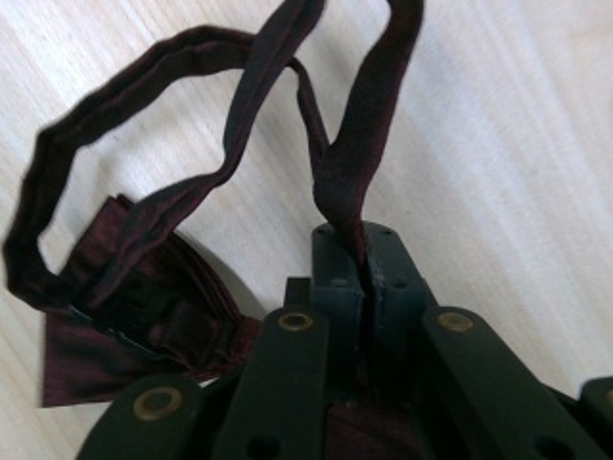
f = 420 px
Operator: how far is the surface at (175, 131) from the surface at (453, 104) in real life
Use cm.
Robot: 8.1
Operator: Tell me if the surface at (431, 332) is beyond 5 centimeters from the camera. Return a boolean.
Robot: True
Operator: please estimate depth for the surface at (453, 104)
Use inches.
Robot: 4.7
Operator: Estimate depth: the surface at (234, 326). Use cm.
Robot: 10.4
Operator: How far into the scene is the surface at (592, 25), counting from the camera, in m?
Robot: 0.118
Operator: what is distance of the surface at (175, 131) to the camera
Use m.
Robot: 0.122
